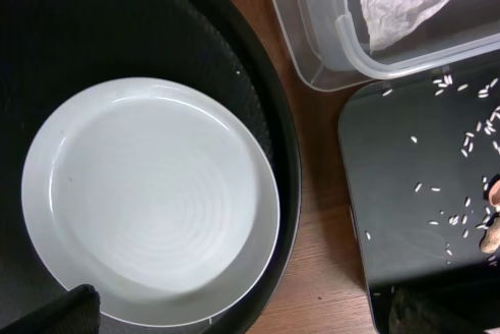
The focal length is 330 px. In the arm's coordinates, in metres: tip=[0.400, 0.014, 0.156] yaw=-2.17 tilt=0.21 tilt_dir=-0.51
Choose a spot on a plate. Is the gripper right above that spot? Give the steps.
Plate: pixel (151, 205)
Where the gripper would land: (248, 185)
Gap right in the picture ≈ -0.074 m
Gap up in the picture ≈ -0.017 m
Picture right, in the arm's axes = (cos(yaw), sin(yaw)) = (cos(-2.17), sin(-2.17)) = (-0.564, -0.826)
Picture up, in the arm's axes = (-sin(yaw), cos(yaw)) = (0.826, -0.564)
Move = gap right × picture right + gap up × picture up = -0.074 × (-0.564, -0.826) + (-0.017) × (0.826, -0.564) = (0.028, 0.071) m
Target = tip + move = (0.400, 0.014) + (0.028, 0.071) = (0.428, 0.085) m
Length of the move = √(0.028² + 0.071²) = 0.076 m
Lined up (within 0.02 m)? 0.076 ≥ 0.02, so no
